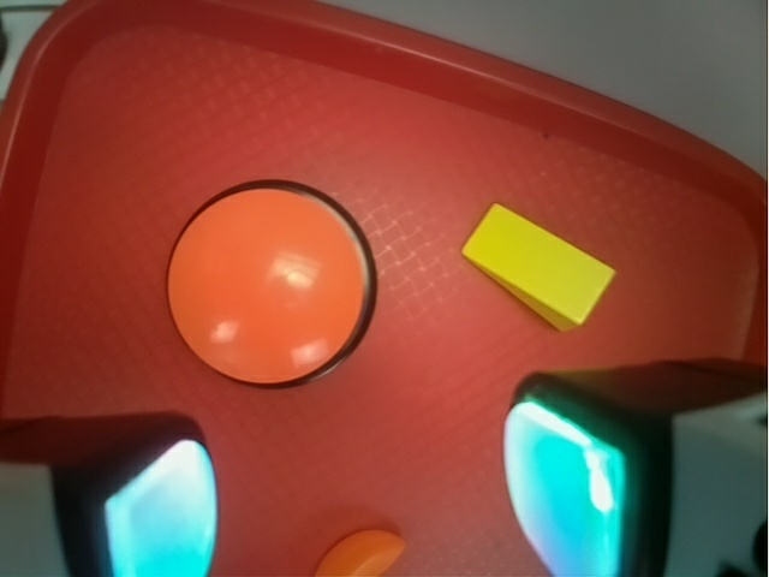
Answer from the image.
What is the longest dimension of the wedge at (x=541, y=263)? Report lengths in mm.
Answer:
around 63 mm
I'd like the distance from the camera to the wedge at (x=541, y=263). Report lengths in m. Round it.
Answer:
around 0.18 m
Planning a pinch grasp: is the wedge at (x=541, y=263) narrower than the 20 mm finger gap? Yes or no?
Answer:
no
